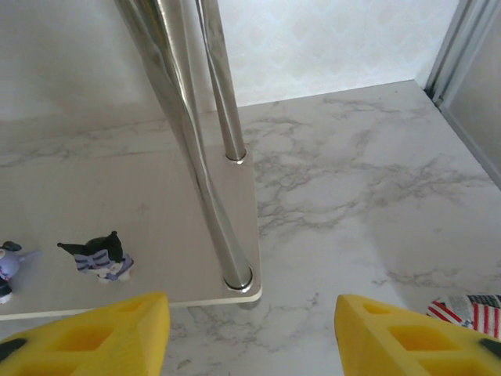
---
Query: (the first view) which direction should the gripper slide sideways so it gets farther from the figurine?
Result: right
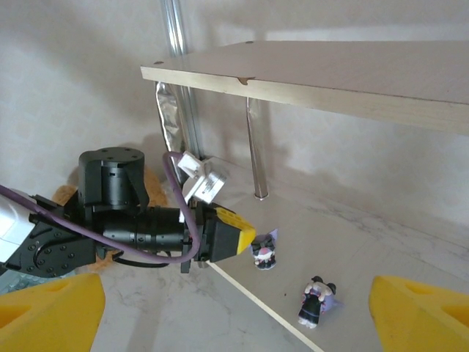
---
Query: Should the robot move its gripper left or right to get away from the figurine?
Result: left
